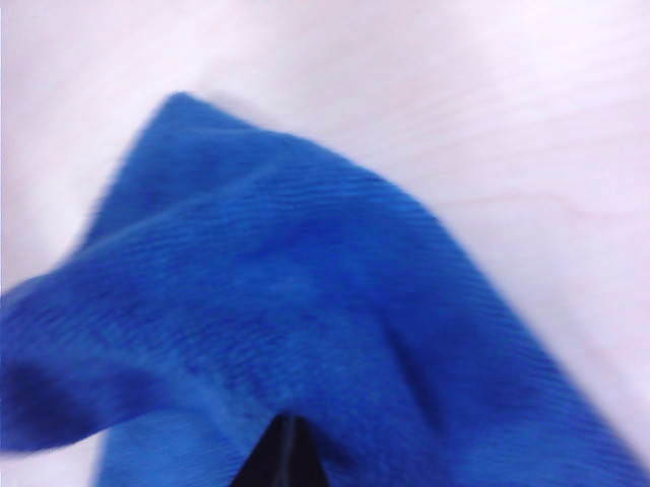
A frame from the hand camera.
Does pixel (x=532, y=141) fall at a range of less than 5.4 centimeters from the camera?
(A) Yes
(B) No
B

Given 5 centimeters, is pixel (x=460, y=304) nearer the camera than that?
(A) Yes
(B) No
B

What's the 3D distance pixel (x=241, y=33) to pixel (x=460, y=304)?
(A) 10.7 centimeters
(B) 2.8 centimeters
(C) 5.5 centimeters
(D) 1.4 centimeters
A

How far away from the viewer does pixel (x=184, y=182) sit?
(A) 14.1 centimeters
(B) 30.4 centimeters
(C) 65.8 centimeters
(D) 142.0 centimeters
A

Which object lies further away from the lens, pixel (x=587, y=67) or pixel (x=288, y=456)?
(A) pixel (x=288, y=456)
(B) pixel (x=587, y=67)
B

Estimate depth: pixel (x=241, y=33).
(A) 7.0 centimeters
(B) 3.4 centimeters
(C) 14.7 centimeters
C

